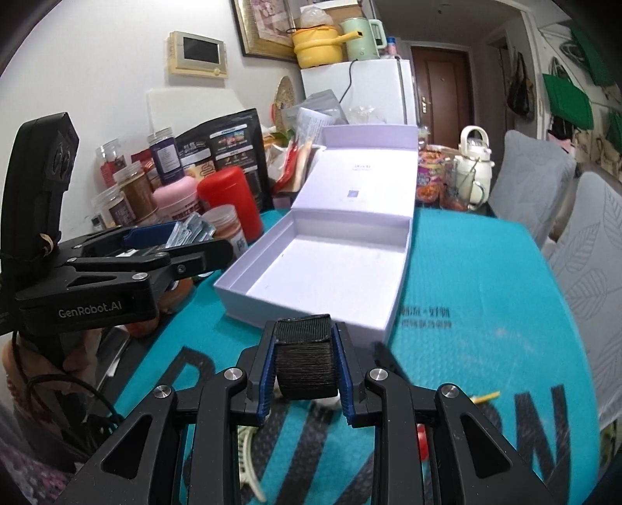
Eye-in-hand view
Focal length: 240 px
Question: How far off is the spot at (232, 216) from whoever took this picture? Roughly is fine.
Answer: That's 34 centimetres.

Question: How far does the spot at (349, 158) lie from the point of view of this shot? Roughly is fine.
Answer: The camera is 48 centimetres from the spot at (349, 158).

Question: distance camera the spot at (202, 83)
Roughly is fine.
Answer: Close to 51 centimetres.

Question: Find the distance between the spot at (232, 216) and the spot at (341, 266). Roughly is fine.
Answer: Estimated: 18 centimetres.

